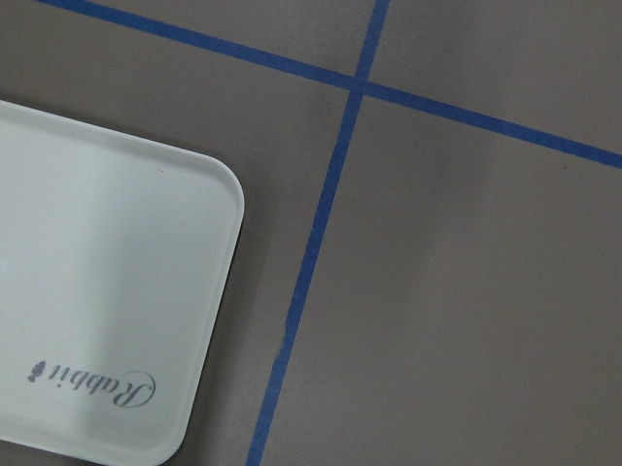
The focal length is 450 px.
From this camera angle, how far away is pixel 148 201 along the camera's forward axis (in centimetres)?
31.9

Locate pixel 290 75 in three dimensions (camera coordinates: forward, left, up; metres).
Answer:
(0.325, 0.015, 0.113)

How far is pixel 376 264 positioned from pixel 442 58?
0.522 ft

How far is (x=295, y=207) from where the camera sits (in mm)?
326

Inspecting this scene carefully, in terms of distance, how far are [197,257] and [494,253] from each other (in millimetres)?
217

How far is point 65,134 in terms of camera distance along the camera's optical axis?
0.316 m

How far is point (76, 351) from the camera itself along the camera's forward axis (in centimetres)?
31.8

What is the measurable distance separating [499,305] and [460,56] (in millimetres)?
186

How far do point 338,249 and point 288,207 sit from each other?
0.158ft

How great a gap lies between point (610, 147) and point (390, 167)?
0.550ft

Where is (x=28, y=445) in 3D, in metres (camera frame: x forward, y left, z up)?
(0.311, 0.197, -0.150)

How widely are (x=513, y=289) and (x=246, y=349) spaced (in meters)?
0.202

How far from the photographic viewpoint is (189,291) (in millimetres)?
321

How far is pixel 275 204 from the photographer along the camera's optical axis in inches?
12.80

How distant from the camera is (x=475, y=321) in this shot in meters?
0.332

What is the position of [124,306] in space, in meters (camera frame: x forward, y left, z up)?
(0.319, 0.133, -0.053)

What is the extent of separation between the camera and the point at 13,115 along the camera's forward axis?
0.313 metres

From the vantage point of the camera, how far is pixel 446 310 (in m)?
0.331
